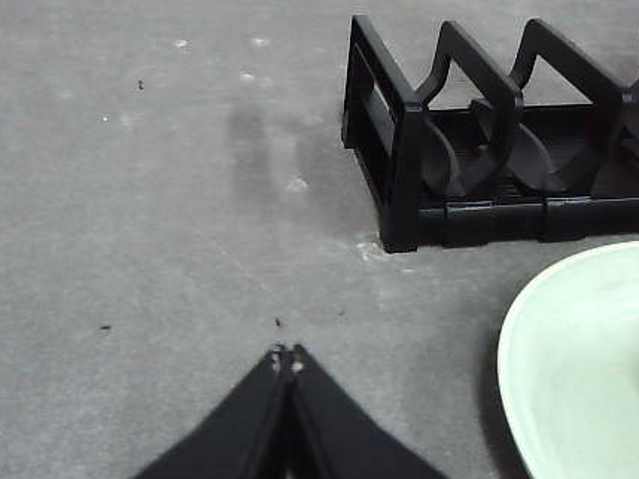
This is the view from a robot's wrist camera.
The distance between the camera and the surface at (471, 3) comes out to 0.651 metres.
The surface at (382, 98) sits 0.367 metres from the camera.
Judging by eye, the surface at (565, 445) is 0.244 metres from the camera.
